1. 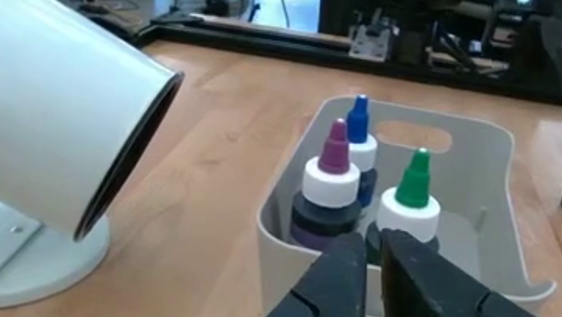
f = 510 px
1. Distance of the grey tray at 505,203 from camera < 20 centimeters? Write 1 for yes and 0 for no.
0
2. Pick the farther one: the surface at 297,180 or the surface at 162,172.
The surface at 162,172
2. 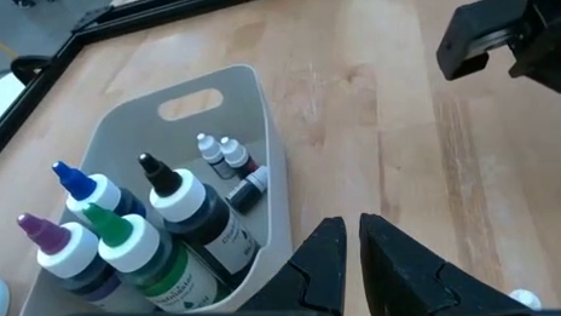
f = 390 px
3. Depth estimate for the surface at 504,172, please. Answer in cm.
26.3 centimeters
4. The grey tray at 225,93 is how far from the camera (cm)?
32.9 centimeters
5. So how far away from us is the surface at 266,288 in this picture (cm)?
6.6 centimeters
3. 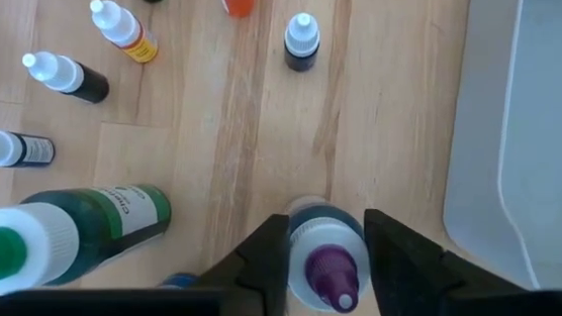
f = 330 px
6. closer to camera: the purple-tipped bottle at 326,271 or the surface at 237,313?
The surface at 237,313
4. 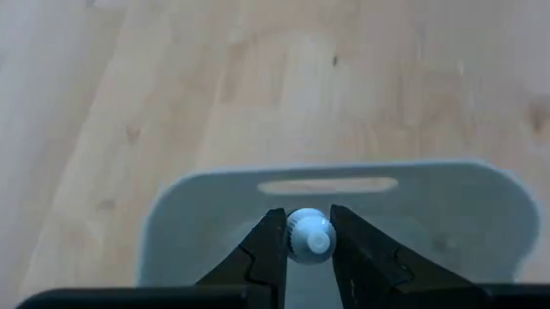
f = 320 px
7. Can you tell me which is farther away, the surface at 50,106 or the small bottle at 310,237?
The surface at 50,106
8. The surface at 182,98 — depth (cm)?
22.3 centimeters
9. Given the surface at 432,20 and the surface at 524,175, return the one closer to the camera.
The surface at 524,175
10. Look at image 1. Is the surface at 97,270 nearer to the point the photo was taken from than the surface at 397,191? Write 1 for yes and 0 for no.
0
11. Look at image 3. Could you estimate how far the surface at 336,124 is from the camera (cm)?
19.5 centimeters
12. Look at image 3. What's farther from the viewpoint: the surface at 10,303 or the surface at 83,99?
The surface at 83,99
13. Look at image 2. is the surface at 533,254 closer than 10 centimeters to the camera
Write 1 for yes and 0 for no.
0
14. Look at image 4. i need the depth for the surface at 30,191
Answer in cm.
21.7 centimeters
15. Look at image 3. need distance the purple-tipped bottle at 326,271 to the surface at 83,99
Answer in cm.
18.5 centimeters
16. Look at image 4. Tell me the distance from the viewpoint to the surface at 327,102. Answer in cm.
20.6 centimeters
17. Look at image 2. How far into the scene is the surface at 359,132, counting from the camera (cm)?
33.6 centimeters
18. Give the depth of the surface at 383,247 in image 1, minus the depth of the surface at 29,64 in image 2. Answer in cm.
-54.6 centimeters
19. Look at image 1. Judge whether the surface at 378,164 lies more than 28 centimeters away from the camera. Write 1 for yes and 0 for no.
1
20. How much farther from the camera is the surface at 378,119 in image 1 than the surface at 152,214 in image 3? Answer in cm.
21.7 centimeters
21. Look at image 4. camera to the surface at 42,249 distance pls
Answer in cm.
20.2 centimeters
